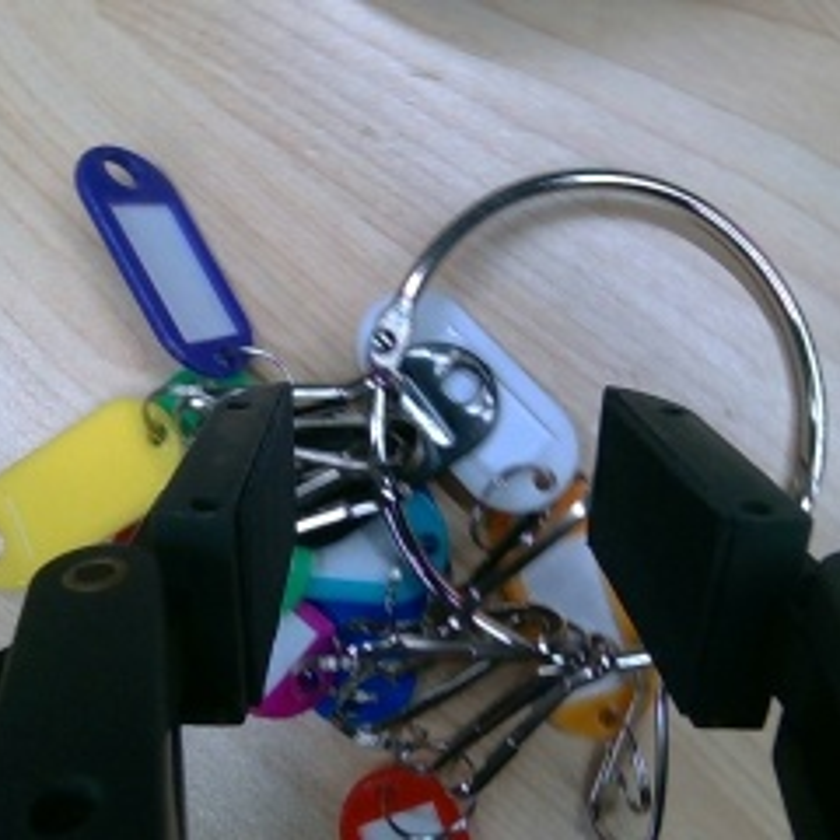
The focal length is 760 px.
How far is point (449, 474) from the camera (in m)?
0.14
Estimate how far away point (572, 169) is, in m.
0.14
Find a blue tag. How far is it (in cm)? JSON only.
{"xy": [166, 257], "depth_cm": 13.6}
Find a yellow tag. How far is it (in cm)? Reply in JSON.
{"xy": [61, 491], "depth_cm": 13.6}
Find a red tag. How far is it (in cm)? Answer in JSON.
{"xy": [404, 806], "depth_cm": 13.5}
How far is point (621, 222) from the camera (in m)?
0.15
